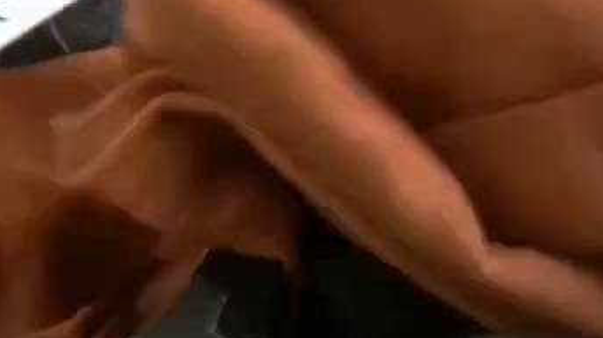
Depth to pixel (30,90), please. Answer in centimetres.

That's 10.6 centimetres.

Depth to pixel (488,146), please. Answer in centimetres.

That's 8.0 centimetres.

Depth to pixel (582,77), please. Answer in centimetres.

That's 7.4 centimetres.

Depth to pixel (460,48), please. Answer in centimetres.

That's 7.8 centimetres.

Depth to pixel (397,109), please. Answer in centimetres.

That's 8.5 centimetres.

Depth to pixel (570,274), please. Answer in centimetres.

That's 7.5 centimetres.

